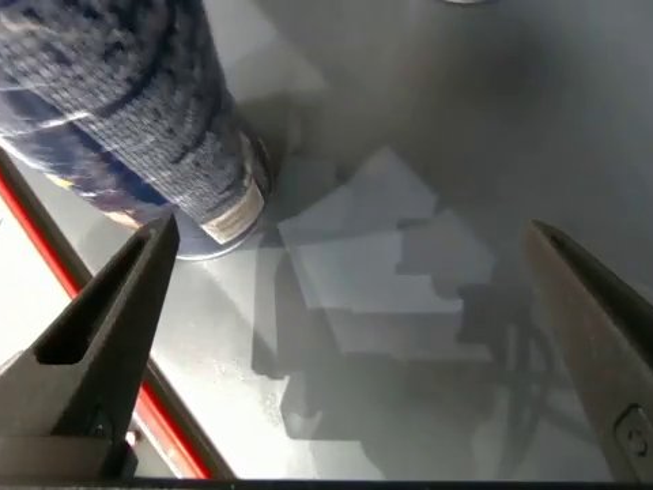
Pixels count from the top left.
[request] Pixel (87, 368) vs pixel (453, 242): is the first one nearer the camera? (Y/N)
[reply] Y.
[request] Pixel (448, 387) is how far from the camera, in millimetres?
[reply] Approx. 186 millimetres.
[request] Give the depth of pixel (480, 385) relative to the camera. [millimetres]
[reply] Approx. 186 millimetres.
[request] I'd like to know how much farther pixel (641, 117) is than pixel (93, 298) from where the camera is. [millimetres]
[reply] Approx. 129 millimetres.
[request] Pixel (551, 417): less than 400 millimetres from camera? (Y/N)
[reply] Y.
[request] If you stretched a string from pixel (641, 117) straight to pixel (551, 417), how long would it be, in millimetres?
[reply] Approx. 150 millimetres.
